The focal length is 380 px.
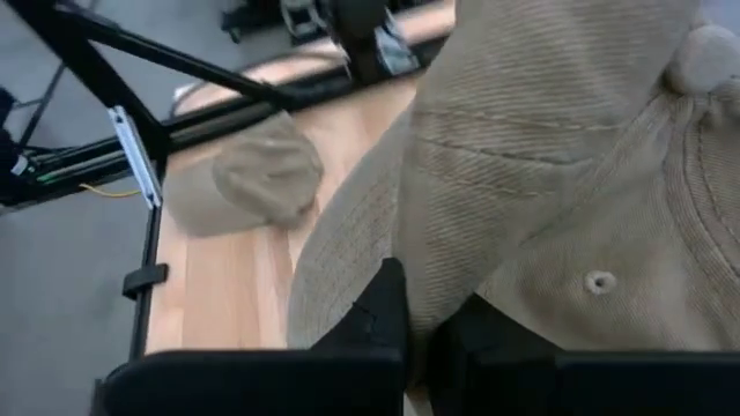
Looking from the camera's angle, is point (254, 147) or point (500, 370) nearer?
point (500, 370)

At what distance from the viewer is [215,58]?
2.364 metres

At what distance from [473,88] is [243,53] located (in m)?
2.571

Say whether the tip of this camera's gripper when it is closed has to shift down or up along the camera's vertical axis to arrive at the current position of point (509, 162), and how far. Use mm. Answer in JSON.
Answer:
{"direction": "up", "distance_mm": 29}

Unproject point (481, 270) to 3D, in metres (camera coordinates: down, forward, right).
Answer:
(0.014, 0.084, 0.025)

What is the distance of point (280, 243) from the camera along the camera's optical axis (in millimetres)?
475

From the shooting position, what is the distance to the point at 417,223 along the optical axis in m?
0.089

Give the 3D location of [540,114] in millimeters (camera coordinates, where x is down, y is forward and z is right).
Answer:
(-20, 79, 36)

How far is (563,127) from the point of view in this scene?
78 mm

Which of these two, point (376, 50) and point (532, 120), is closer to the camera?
point (532, 120)

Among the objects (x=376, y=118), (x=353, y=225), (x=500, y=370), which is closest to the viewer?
(x=500, y=370)

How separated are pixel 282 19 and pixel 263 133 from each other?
2.267m

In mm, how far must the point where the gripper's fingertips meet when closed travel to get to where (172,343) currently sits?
417

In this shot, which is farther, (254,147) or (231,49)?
(231,49)

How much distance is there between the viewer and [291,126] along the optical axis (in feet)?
1.819

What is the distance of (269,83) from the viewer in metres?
0.581

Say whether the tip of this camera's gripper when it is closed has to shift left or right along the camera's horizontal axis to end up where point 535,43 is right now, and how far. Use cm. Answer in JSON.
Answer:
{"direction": "right", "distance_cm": 2.4}

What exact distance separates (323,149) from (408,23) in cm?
33.4

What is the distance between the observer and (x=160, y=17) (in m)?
2.874

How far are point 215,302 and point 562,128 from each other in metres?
0.449

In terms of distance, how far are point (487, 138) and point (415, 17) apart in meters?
0.722

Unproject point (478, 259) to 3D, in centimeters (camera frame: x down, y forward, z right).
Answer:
(1.1, 8.3, 2.4)

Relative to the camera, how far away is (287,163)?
1.679ft

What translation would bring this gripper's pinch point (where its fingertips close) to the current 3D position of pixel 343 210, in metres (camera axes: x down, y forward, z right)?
(-0.018, 0.021, -0.020)

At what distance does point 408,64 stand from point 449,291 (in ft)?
1.917

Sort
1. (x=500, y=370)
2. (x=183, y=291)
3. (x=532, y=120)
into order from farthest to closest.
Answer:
1. (x=183, y=291)
2. (x=532, y=120)
3. (x=500, y=370)

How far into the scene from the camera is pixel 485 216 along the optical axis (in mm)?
83
